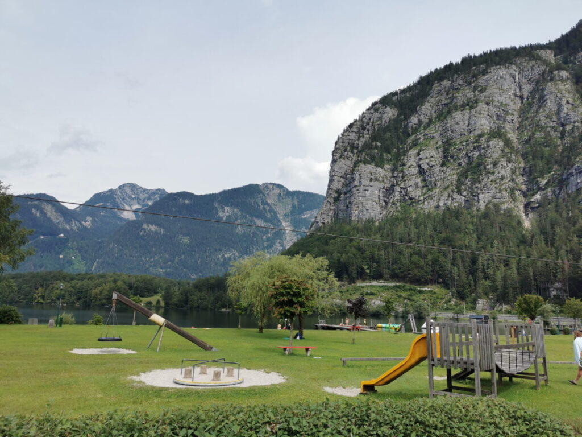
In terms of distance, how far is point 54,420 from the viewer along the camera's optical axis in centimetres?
594

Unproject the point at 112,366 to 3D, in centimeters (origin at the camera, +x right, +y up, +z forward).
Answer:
(-782, -647, 1755)

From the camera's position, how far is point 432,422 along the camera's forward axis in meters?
6.84

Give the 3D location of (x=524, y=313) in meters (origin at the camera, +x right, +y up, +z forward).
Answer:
(42.61, -17.39, 73.00)

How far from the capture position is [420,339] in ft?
40.9

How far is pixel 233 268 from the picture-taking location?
4694 centimetres

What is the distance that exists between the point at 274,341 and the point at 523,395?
22.9m

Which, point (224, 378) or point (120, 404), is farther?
point (224, 378)

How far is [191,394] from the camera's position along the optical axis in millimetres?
12422

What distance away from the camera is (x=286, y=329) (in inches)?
2207

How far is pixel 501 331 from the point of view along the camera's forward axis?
56594 millimetres

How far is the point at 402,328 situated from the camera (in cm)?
5656

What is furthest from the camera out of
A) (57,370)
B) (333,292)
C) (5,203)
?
(333,292)

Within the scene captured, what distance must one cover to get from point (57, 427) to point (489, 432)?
22.5 feet

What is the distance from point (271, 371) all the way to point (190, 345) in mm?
12290

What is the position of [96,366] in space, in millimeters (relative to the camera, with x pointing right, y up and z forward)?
(-8493, -6435, 17438)

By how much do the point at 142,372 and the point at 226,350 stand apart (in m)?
9.83

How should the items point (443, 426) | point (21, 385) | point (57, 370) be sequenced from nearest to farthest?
point (443, 426) < point (21, 385) < point (57, 370)

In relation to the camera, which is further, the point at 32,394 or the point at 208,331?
the point at 208,331

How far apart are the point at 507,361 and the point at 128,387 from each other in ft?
42.5

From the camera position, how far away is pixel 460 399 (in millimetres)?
8727

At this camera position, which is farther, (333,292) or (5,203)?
(333,292)

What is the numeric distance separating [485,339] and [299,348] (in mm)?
15569
